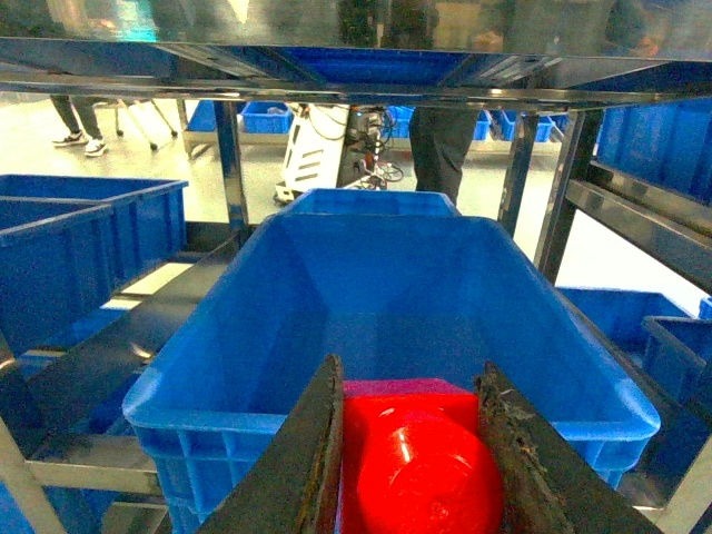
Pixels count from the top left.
### How far off is the point at (661, 198) from whoever took this picture? Tell me briefly.
Somewhere near 71.0 cm.

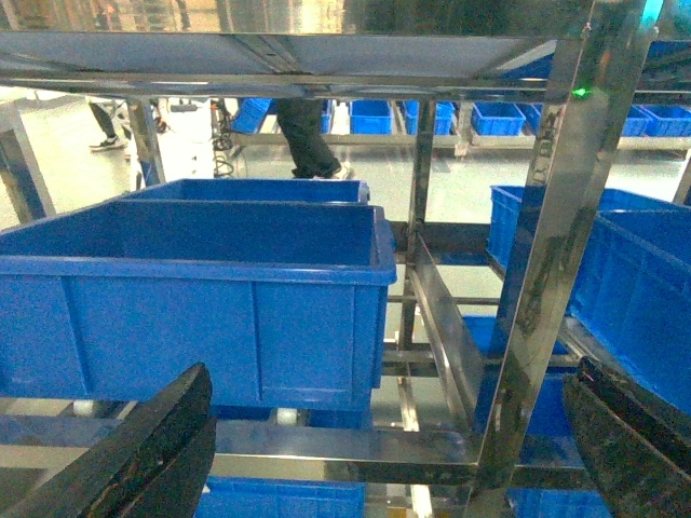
### How far off is the crate seen at (194, 313) from whoever took this picture? Tell me briefly.
Somewhere near 43.5 cm.

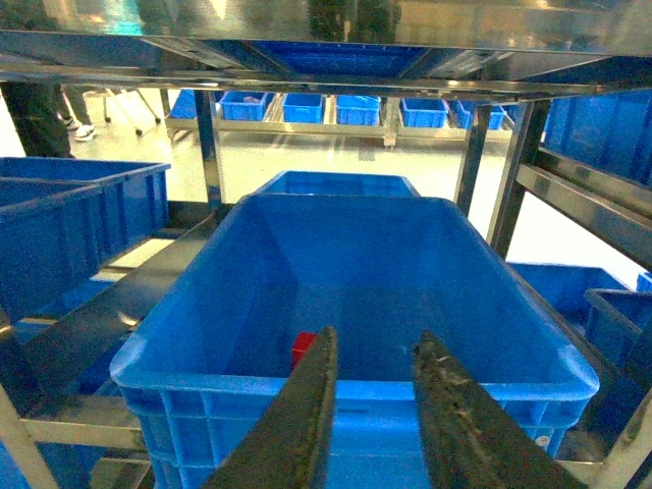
### How far off is the point at (472, 405) from whoever took this picture? Tell me briefly.
Somewhere near 7.3 cm.

